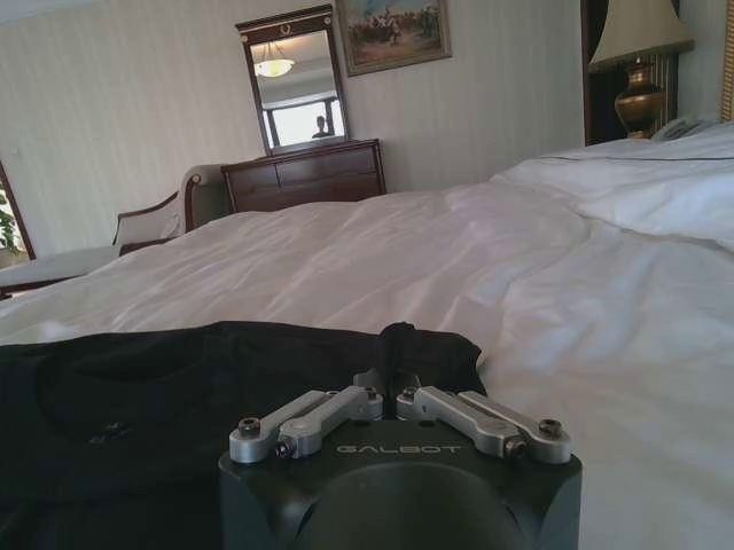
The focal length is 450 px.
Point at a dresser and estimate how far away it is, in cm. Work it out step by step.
Location: (342, 172)
Edges: (229, 193), (382, 165)
Apparent size = √((382 − 229)² + (193 − 165)²) = 156 px
Physical size ≈ 114.2 cm
Depth = focal length × physical size ÷ apparent size = 450 × 114.2 ÷ 156 = 329.4 cm
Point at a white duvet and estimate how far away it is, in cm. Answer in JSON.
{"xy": [582, 266], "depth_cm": 49.4}
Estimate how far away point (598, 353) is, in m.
0.355
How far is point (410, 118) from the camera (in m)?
3.518
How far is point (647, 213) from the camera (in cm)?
65.6
